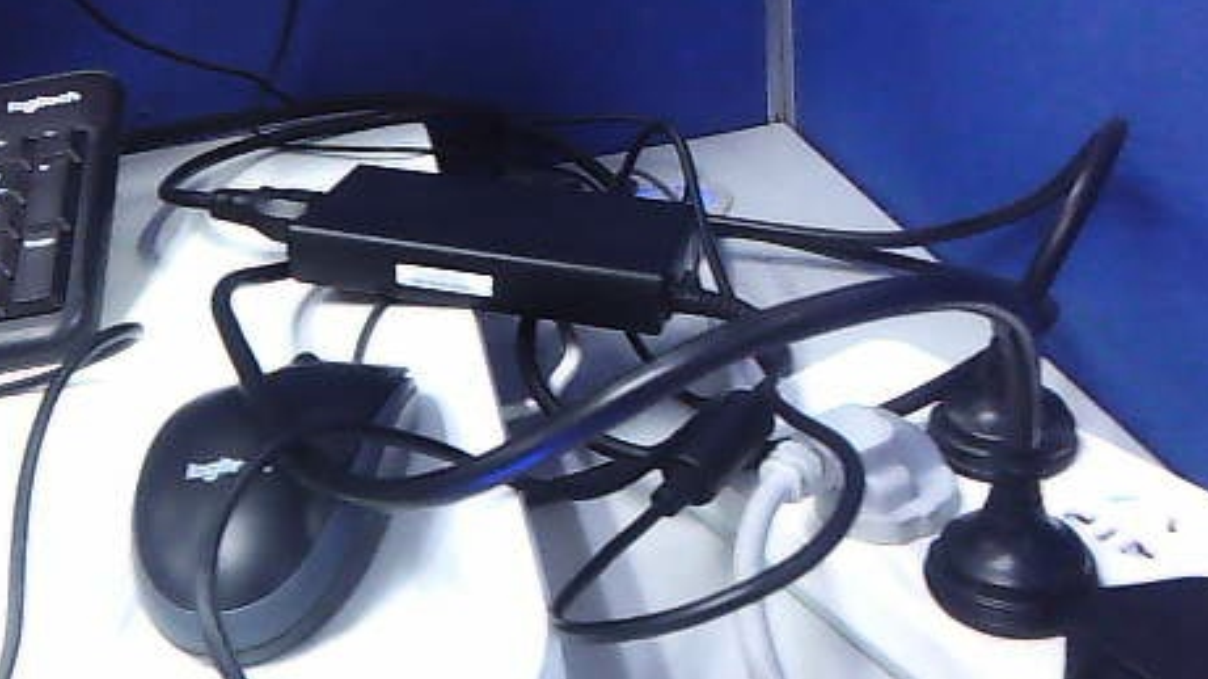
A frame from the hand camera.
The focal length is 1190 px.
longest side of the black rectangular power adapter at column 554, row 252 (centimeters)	13.9
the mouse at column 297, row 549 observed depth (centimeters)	26.5
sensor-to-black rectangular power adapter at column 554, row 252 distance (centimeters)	39.5
